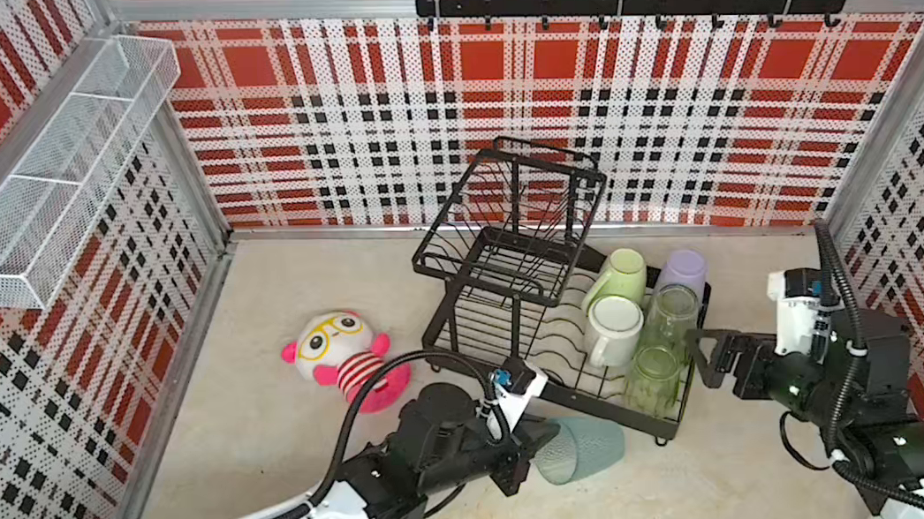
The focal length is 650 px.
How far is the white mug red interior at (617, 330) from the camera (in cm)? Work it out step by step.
Endpoints: (617, 296), (617, 364)
Real span ~ 10.6 cm
Span in the image = 364 - 296 = 68 px
Distance = focal length * real span / span in the image = 650 * 10.6 / 68 = 101.3 cm
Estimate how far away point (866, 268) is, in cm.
117.7
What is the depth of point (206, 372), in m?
1.04
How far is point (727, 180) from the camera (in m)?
1.22
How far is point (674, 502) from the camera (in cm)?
90.6
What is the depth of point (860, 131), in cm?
111.5
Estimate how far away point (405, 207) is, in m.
1.27
